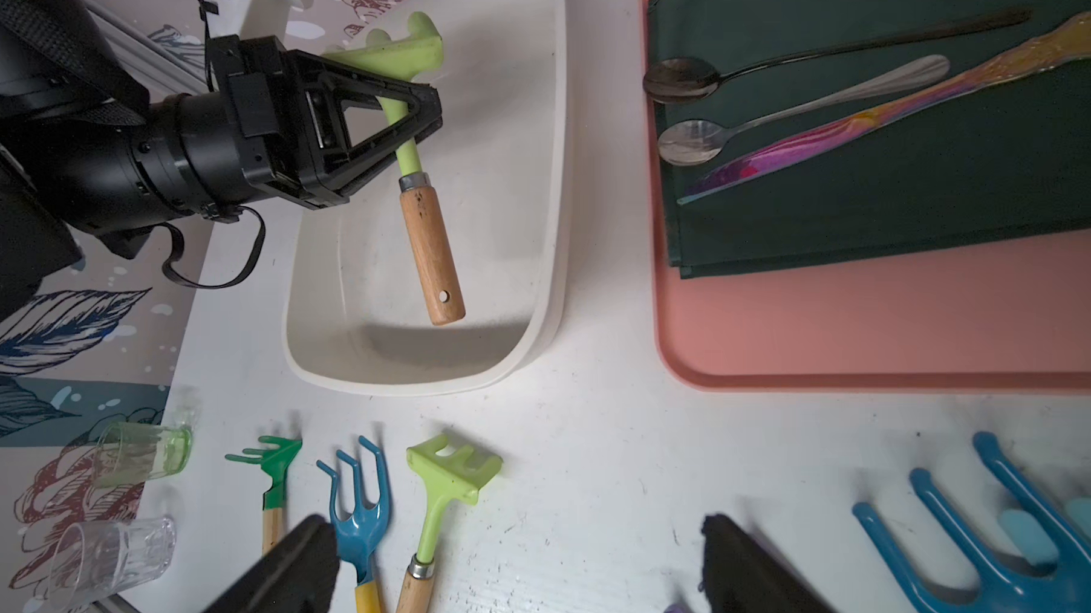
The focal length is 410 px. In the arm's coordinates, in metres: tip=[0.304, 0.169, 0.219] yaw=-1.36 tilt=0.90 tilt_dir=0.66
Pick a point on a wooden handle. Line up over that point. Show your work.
Wooden handle: at (420, 199)
Spot straight below the gripper: (661, 480)
Offset right in the picture ≈ -0.099 m
Offset up in the picture ≈ 0.147 m
Picture right, in the arm's axes = (cos(yaw), sin(yaw)) = (cos(-1.36), sin(-1.36)) = (0.209, -0.978)
Picture up, in the arm's axes = (-sin(yaw), cos(yaw)) = (0.978, 0.209)
Move = offset right · picture right + offset up · picture up = -0.099 · (0.209, -0.978) + 0.147 · (0.978, 0.209) = (0.123, 0.128) m
Target = tip + move = (0.304, 0.169) + (0.123, 0.128) = (0.427, 0.297) m
Distance to move = √(0.123² + 0.128²) = 0.178 m
Already lined up (within 0.02 m)? 0.178 ≥ 0.02, so no
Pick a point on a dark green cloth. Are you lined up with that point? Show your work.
Dark green cloth: at (976, 171)
Spot straight below the gripper: (661, 480)
Offset right in the picture ≈ 0.182 m
Offset up in the picture ≈ 0.153 m
Picture right, in the arm's axes = (cos(yaw), sin(yaw)) = (cos(-1.36), sin(-1.36)) = (0.209, -0.978)
Picture up, in the arm's axes = (-sin(yaw), cos(yaw)) = (0.978, 0.209)
Move = offset right · picture right + offset up · picture up = 0.182 · (0.209, -0.978) + 0.153 · (0.978, 0.209) = (0.188, -0.146) m
Target = tip + move = (0.304, 0.169) + (0.188, -0.146) = (0.492, 0.023) m
Distance to move = √(0.188² + (-0.146)²) = 0.238 m
Lined up (within 0.02 m)? 0.238 ≥ 0.02, so no
